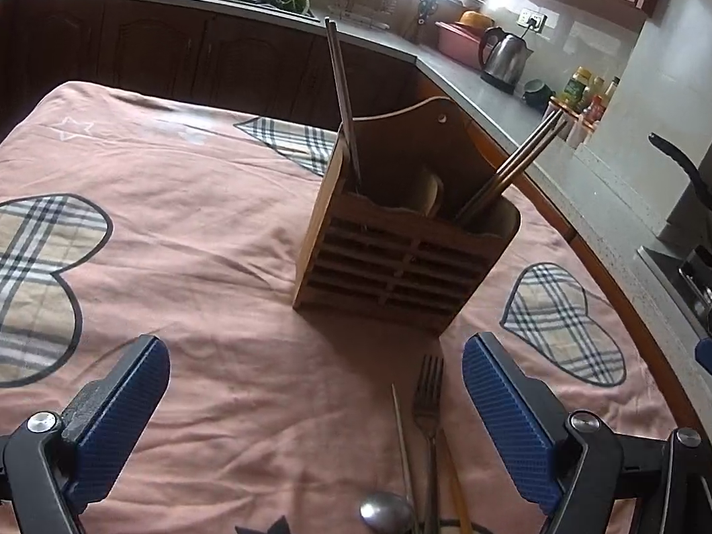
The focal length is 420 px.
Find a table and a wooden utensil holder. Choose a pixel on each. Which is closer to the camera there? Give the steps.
Table: at (198, 201), depth ~ 40.4 cm
Wooden utensil holder: at (403, 248), depth ~ 29.8 cm
Comparison: 29.8 < 40.4
Closer: wooden utensil holder
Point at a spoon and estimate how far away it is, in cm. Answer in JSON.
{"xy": [386, 513], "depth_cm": 20.7}
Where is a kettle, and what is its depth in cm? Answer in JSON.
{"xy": [504, 56], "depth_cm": 134.9}
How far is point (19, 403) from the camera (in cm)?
18.7
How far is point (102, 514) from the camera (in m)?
0.158
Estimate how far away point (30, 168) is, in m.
0.357
